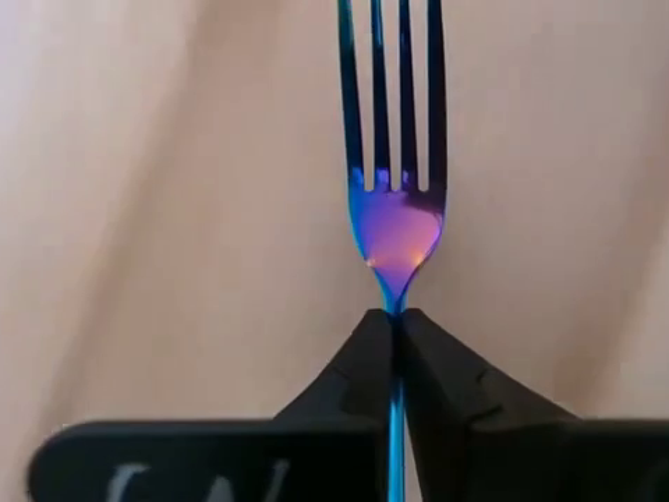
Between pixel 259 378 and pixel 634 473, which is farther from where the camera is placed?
pixel 259 378

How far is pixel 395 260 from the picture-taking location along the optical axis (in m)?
0.104

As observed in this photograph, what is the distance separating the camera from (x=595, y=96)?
115 mm

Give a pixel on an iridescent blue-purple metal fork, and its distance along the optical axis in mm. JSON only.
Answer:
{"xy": [393, 209], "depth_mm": 105}

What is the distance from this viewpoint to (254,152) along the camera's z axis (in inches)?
4.92

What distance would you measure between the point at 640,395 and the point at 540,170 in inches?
2.51

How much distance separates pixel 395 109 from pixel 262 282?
0.059 m

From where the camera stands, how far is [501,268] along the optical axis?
0.116m

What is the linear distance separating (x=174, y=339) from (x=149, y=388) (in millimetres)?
15

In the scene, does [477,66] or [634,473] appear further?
[477,66]

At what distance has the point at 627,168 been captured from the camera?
0.113m

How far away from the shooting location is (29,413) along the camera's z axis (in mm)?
131

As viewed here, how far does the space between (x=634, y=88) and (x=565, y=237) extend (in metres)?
0.043

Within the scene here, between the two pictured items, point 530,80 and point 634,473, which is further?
point 530,80

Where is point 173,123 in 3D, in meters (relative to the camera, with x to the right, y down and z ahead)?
(-0.045, -0.035, 0.128)

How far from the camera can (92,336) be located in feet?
0.423

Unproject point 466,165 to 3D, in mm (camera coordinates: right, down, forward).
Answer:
(35, -23, 118)

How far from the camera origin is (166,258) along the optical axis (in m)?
0.127
